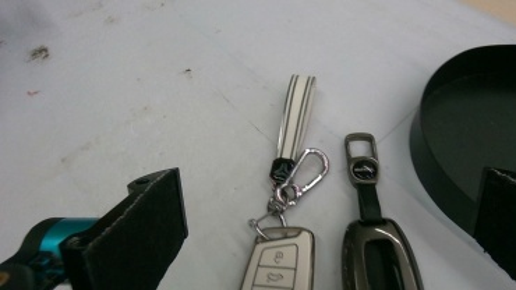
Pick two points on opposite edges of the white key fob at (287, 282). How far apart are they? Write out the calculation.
Real size ≈ 3.6 cm
Endpoints: (244, 279), (311, 284)
Size in pixels = sqrt((311 - 244)^2 + (284 - 279)^2) = 67 px
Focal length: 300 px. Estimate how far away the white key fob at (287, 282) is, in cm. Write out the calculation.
Depth = focal length * real size / size in pixels = 300 * 3.6 / 67 = 16.1 cm
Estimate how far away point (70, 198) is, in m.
0.207
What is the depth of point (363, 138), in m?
0.218
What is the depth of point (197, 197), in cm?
20.3
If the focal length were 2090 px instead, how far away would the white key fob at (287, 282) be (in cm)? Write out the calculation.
Depth = focal length * real size / size in pixels = 2090 * 3.6 / 67 = 112.3 cm
